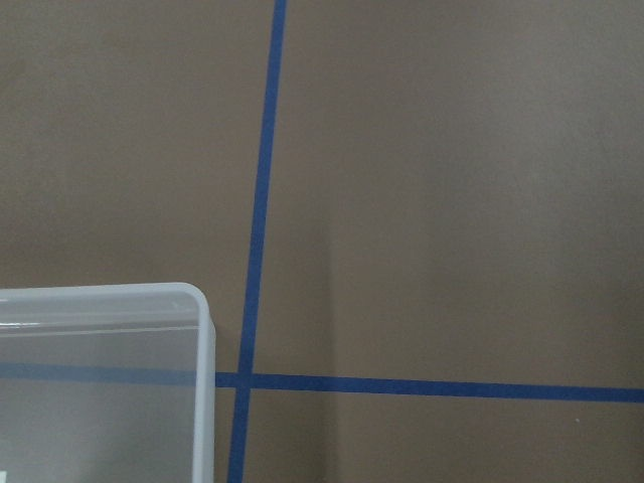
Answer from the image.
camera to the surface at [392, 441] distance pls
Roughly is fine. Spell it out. Thirty-two centimetres
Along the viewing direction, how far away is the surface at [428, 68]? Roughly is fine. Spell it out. Thirty-nine centimetres
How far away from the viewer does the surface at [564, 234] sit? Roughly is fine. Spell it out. Thirty-seven centimetres
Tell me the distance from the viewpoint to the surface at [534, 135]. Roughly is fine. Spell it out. Thirty-eight centimetres
